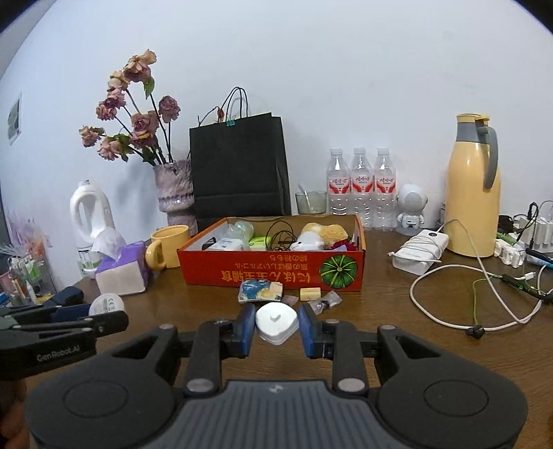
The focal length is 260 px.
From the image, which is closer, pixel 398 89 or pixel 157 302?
pixel 157 302

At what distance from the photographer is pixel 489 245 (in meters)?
0.418

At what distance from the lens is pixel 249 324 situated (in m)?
0.106

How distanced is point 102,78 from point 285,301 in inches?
45.69

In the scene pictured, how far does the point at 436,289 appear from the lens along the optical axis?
14.19 inches

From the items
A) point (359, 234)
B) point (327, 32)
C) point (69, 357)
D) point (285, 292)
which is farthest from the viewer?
point (327, 32)

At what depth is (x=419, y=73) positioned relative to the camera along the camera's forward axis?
0.498 m

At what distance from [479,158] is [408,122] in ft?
0.829

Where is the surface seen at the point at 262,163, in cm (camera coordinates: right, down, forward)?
(-3.6, -20.7, 60.3)

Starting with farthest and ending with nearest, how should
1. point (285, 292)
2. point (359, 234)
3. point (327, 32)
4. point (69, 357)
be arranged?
1. point (327, 32)
2. point (359, 234)
3. point (285, 292)
4. point (69, 357)

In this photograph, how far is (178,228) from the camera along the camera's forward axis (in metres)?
0.599

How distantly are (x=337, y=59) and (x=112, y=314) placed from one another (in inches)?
29.29

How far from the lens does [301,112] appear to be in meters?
0.634

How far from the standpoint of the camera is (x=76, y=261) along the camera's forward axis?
46.31 inches

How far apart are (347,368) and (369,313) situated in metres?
0.297

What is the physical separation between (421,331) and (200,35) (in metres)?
0.963

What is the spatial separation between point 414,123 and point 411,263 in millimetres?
412

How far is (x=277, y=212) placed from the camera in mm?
637

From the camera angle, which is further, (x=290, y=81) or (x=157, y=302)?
(x=290, y=81)

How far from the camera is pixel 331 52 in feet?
1.778

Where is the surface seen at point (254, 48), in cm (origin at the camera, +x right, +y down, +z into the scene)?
(-6.6, -58.6, 58.4)

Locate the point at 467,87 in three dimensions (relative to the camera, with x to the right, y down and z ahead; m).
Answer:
(0.537, -0.456, 0.463)

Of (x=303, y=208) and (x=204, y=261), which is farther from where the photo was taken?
(x=303, y=208)
